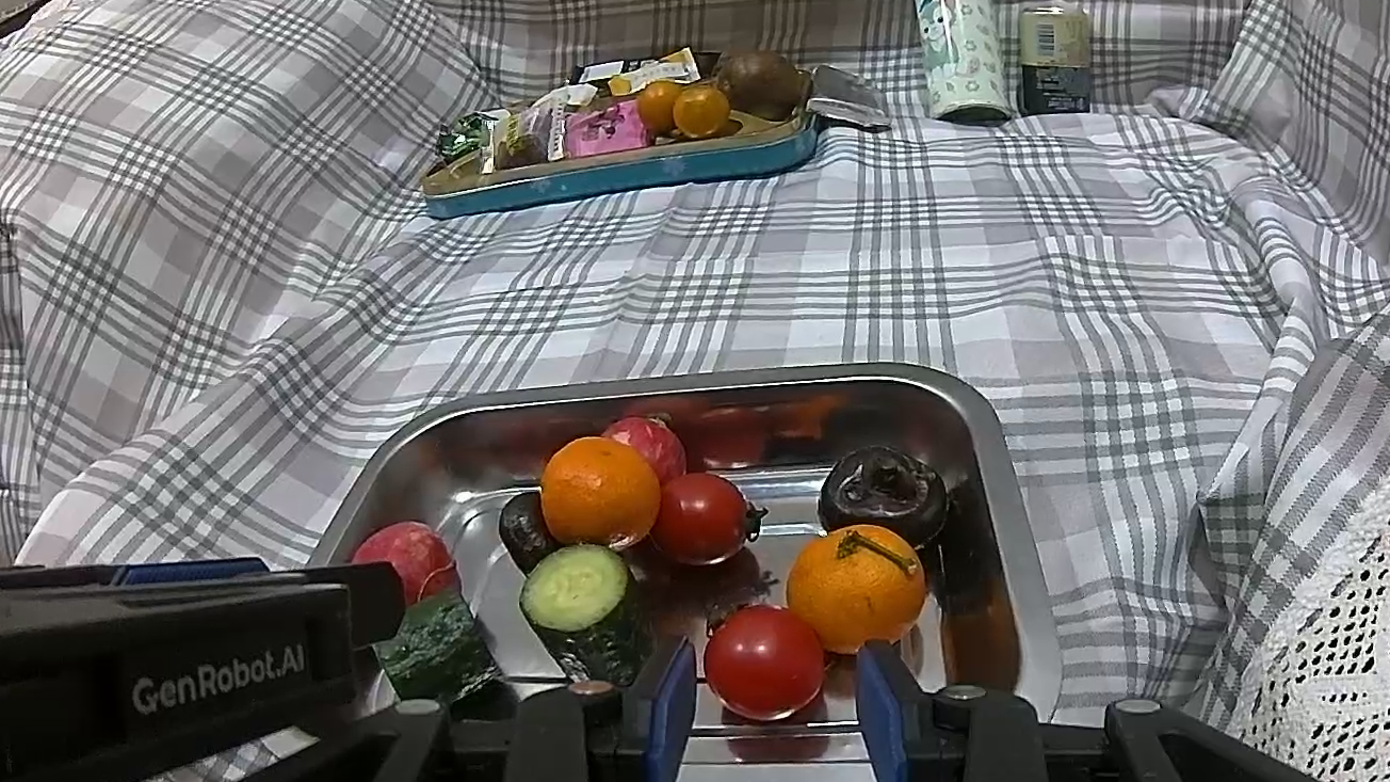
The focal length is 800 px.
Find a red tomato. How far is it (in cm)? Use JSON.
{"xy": [765, 660], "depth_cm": 22.4}
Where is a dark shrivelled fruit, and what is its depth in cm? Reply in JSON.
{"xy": [885, 495], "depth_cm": 27.0}
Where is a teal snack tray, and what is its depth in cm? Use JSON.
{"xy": [621, 173], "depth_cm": 51.7}
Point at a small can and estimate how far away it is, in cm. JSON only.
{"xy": [1055, 58], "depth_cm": 53.7}
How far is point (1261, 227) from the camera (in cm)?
34.1
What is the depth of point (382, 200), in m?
0.562
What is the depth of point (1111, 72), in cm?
56.3
